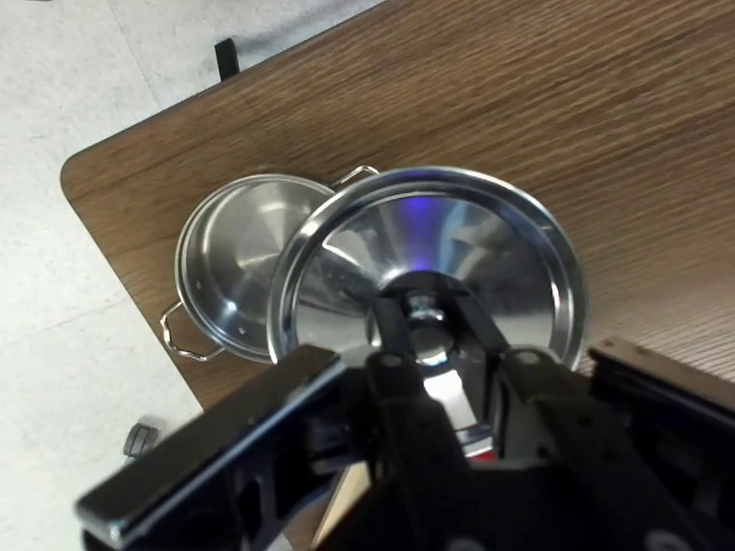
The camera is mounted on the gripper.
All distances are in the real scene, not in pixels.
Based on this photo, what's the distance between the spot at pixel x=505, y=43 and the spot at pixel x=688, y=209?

0.128 m

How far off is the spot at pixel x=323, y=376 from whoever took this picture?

0.119 m

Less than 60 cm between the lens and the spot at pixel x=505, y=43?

yes

